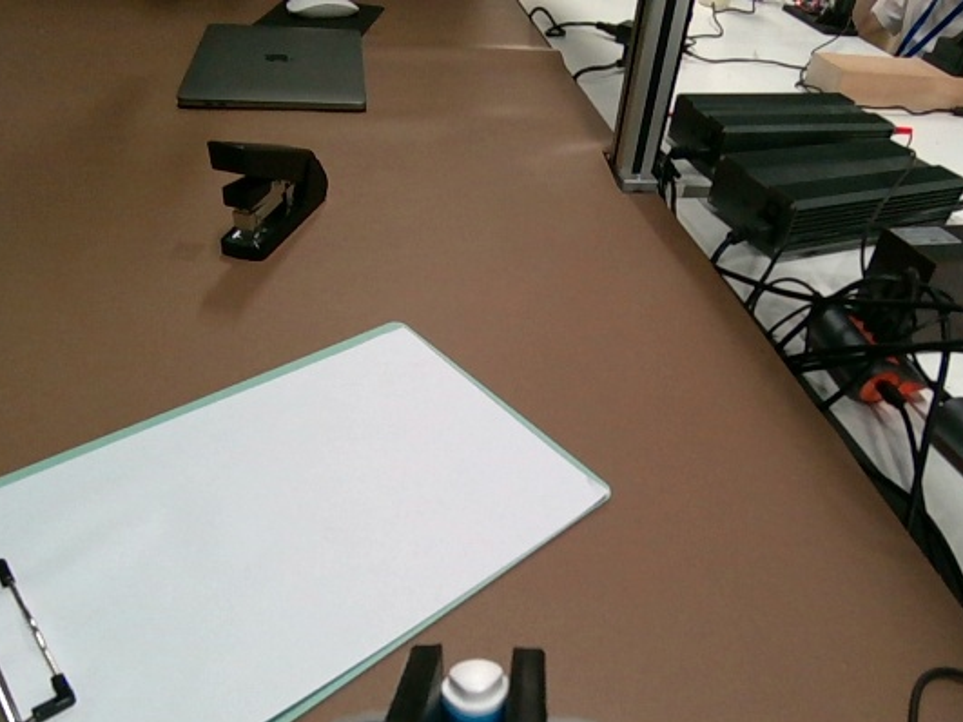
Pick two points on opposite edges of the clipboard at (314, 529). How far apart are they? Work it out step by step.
Real size: about 28.0 cm
Opposite edges: (49, 643), (539, 433)
Apparent size = sqrt((539 - 49)^2 + (643 - 433)^2) = 533 px
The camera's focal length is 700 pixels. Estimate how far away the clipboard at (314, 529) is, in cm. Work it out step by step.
Distance = focal length * real size / apparent size = 700 * 28.0 / 533 = 36.8 cm
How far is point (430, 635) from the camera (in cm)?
34.1
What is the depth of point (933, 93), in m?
1.10
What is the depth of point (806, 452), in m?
0.47
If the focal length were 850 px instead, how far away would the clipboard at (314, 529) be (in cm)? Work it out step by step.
Distance = focal length * real size / apparent size = 850 * 28.0 / 533 = 44.7 cm
